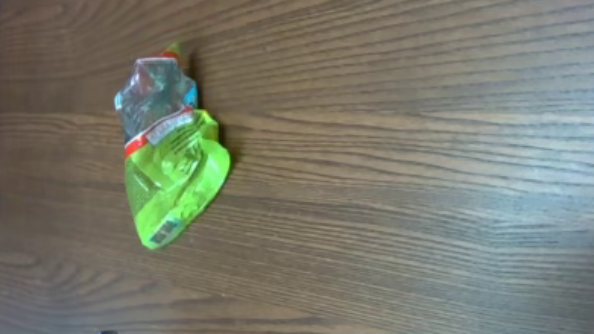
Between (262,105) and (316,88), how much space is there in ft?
0.181

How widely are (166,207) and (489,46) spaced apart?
0.976 ft

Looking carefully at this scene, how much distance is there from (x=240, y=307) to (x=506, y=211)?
24.1 cm

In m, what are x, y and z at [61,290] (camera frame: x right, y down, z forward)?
(-0.251, 0.134, 0.566)

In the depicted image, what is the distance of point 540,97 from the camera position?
0.312 m

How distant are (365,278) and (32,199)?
1.383 ft

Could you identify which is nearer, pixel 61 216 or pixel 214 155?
pixel 214 155

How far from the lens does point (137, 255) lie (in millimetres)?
507

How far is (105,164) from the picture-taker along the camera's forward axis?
0.538 metres

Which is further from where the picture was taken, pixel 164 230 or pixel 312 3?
pixel 164 230

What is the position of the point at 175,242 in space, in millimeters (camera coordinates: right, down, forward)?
(-112, 71, 480)

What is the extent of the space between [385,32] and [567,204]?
18.4cm

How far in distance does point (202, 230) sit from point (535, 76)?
310 millimetres

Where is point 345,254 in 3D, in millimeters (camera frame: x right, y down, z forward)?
(39, 68, 383)

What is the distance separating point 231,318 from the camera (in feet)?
1.444

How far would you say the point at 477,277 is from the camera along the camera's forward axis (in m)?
0.327

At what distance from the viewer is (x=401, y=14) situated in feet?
1.214

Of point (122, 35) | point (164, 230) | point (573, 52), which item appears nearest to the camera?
point (573, 52)

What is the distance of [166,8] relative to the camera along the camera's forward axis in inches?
19.89

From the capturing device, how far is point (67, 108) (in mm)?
577

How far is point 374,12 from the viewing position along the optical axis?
38.2 centimetres

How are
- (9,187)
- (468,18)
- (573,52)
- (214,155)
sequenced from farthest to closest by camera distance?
(9,187) → (214,155) → (468,18) → (573,52)

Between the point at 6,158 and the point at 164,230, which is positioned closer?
the point at 164,230
